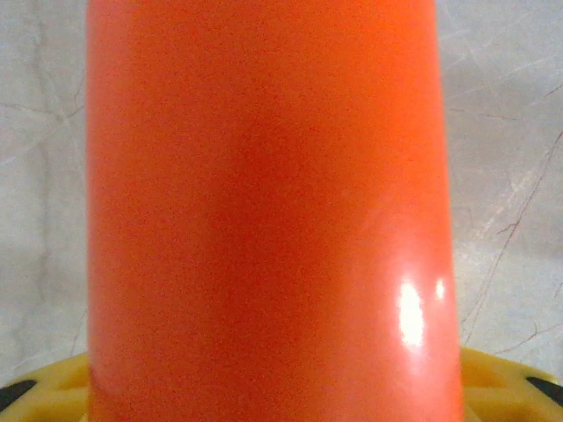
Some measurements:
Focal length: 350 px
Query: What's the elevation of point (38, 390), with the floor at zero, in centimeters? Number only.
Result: 5.1
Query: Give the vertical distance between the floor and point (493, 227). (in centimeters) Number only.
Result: 0.0
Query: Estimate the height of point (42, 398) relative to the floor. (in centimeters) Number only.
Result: 5.4
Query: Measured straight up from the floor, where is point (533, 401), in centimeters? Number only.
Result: 6.0
